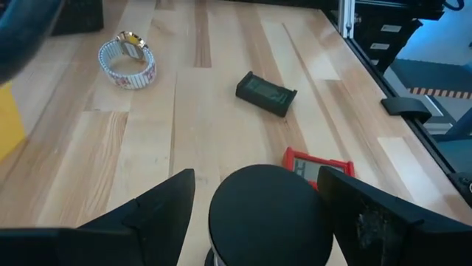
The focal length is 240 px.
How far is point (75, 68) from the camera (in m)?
0.27
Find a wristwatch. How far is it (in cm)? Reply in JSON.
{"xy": [128, 45], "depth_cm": 27.2}
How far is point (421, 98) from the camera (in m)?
1.82
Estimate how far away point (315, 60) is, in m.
0.35
